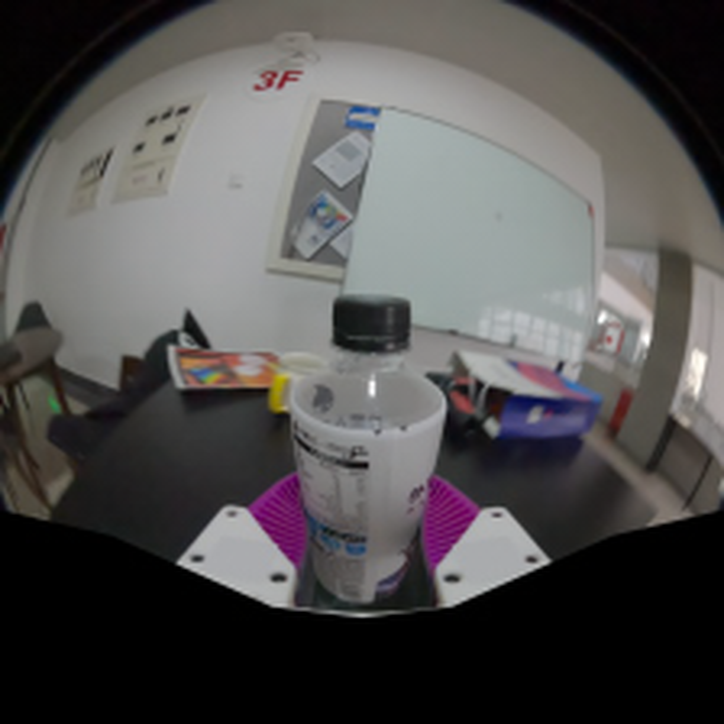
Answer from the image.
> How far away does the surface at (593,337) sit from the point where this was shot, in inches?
132.3 in
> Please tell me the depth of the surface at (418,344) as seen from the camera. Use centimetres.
145.6 cm
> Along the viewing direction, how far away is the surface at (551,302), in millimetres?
1009 mm
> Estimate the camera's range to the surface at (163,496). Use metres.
0.215 m
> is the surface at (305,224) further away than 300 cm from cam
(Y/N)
N
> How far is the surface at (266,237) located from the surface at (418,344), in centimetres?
94.2 cm
